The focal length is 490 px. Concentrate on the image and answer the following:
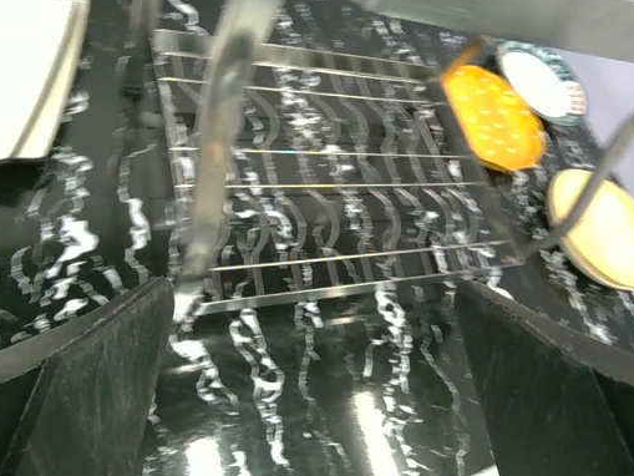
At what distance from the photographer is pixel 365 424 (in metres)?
0.470

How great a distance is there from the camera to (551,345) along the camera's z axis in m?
0.090

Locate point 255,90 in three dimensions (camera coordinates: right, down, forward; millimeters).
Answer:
(-74, -179, 583)

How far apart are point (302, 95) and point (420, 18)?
44.3 cm

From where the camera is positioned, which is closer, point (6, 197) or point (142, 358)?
point (142, 358)

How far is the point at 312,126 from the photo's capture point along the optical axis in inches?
23.48

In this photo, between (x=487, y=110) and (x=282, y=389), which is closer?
(x=282, y=389)

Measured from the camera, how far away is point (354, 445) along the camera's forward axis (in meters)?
0.457

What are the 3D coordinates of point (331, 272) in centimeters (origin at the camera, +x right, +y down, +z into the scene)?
(1.6, 3.6, 52.3)

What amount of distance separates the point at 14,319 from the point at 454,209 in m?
0.502

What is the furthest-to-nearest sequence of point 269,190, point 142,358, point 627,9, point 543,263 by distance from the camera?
point 543,263 → point 269,190 → point 627,9 → point 142,358

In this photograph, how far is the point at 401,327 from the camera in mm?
532

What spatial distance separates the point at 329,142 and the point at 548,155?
1.356 feet

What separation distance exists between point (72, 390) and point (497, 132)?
750 mm

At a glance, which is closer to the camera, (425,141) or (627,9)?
(627,9)

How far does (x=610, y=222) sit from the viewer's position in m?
0.754

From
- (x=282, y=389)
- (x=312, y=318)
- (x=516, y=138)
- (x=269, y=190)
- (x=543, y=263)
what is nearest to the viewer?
(x=282, y=389)

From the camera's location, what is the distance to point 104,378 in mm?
101

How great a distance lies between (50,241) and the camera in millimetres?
417

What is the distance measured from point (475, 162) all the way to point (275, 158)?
1.011 ft

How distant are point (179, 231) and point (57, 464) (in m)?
0.399

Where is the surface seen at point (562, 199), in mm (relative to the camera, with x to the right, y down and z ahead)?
(364, -56, 710)

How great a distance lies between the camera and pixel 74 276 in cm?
41.4
